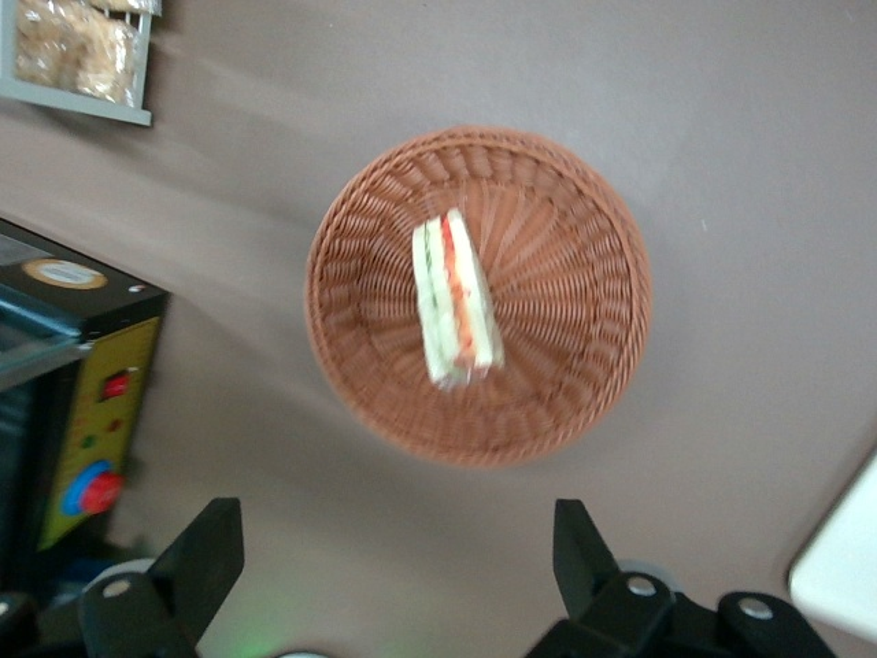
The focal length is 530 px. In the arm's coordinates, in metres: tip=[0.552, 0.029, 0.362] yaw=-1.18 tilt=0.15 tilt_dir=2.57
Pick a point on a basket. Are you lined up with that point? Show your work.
Basket: pixel (574, 357)
Where the gripper would land: (463, 325)
Offset right in the image ≈ 0.096 m
Offset up in the image ≈ -0.050 m
Image right, in the arm's axes = (cos(yaw), sin(yaw)) = (cos(-1.18), sin(-1.18)) = (0.381, -0.925)
Image up, in the arm's axes = (-sin(yaw), cos(yaw)) = (0.925, 0.381)
Move = offset right × image right + offset up × image up = 0.096 × (0.381, -0.925) + (-0.050) × (0.925, 0.381) = (-0.010, -0.108) m
New position = tip + move = (0.552, 0.029) + (-0.010, -0.108) = (0.542, -0.079) m
Length of the move = √((-0.010)² + (-0.108)²) = 0.108 m
Lined up (within 0.02 m)? 0.108 ≥ 0.02, so no
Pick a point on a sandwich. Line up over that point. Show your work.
Sandwich: pixel (452, 300)
Where the gripper would land: (463, 325)
Offset right in the image ≈ -0.010 m
Offset up in the image ≈ 0.016 m
Image right, in the arm's axes = (cos(yaw), sin(yaw)) = (cos(-1.18), sin(-1.18)) = (0.381, -0.925)
Image up, in the arm's axes = (-sin(yaw), cos(yaw)) = (0.925, 0.381)
Move = offset right × image right + offset up × image up = -0.010 × (0.381, -0.925) + 0.016 × (0.925, 0.381) = (0.011, 0.015) m
New position = tip + move = (0.552, 0.029) + (0.011, 0.015) = (0.563, 0.044) m
Length of the move = √(0.011² + 0.015²) = 0.019 m
Lined up already (within 0.02 m)? 0.019 < 0.02, so yes
